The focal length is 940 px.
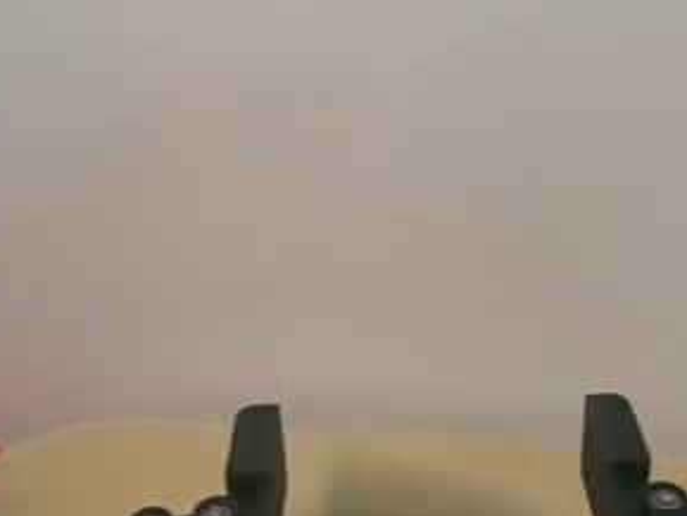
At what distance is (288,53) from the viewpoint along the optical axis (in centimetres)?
36.0

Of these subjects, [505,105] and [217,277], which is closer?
[505,105]

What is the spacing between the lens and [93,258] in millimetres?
421

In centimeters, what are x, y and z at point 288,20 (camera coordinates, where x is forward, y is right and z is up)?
(35.4, -2.1, 9.0)

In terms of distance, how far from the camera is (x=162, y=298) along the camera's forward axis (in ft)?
1.38

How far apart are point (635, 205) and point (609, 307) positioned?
46 millimetres

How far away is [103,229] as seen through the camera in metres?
0.41

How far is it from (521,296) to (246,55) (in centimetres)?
14.7

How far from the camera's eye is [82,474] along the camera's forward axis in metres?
0.37

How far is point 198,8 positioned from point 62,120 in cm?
8.1

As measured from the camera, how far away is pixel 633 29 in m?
0.33

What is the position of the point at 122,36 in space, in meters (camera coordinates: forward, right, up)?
(0.374, -0.088, 0.088)

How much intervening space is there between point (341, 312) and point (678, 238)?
0.14 metres

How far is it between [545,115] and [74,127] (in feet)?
0.64

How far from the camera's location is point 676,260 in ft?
1.19

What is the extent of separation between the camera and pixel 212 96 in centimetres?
37.6

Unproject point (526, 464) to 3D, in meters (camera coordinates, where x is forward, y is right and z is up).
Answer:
(0.368, 0.072, -0.081)

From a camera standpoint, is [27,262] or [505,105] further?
[27,262]

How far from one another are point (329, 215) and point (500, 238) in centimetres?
7.0

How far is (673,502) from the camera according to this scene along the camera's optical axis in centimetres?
14.8
